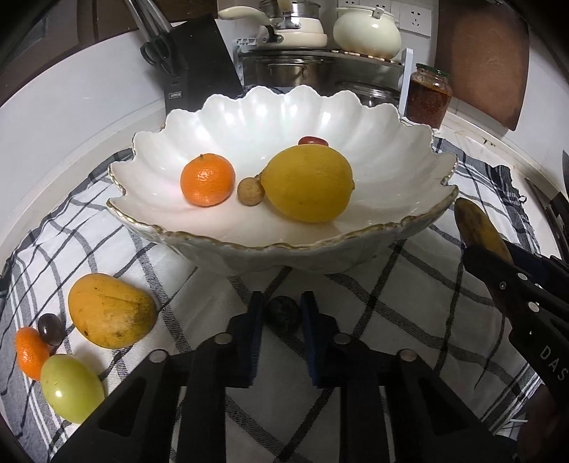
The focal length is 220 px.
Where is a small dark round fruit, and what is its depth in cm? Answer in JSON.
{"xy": [283, 315], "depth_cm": 11.2}
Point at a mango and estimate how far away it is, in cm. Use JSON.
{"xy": [111, 316], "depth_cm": 9.4}
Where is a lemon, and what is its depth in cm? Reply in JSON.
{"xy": [307, 185], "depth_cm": 12.8}
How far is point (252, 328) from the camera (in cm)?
8.7
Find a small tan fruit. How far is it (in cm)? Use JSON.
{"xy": [249, 191], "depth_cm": 16.4}
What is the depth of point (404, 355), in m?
0.064
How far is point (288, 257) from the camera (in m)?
0.081
